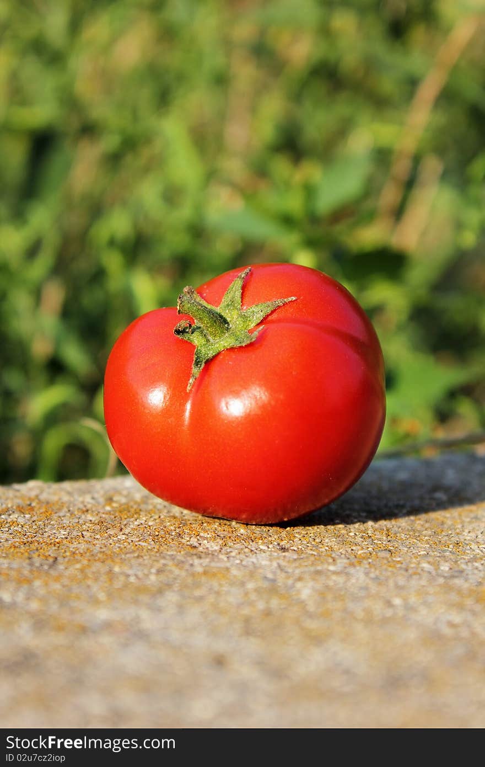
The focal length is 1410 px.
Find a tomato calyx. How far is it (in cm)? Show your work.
Position in the image: (221, 322)
Opposite edges: (184, 339), (294, 296)
Span in pixels = √((294 − 184)² + (339 − 296)²) = 118 px
True span ≈ 3.0 cm
Distance = focal length × true span / span in pixels = 1410 × 3.0 / 118 = 35.8 cm
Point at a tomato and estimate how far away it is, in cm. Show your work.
Position in the image: (249, 395)
Opposite edges: (109, 430), (382, 360)
Span in pixels = √((382 − 109)² + (430 − 360)²) = 282 px
True span ≈ 7.2 cm
Distance = focal length × true span / span in pixels = 1410 × 7.2 / 282 = 36.0 cm
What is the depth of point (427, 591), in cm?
32.4
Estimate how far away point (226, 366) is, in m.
0.354
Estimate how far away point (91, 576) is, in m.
0.329
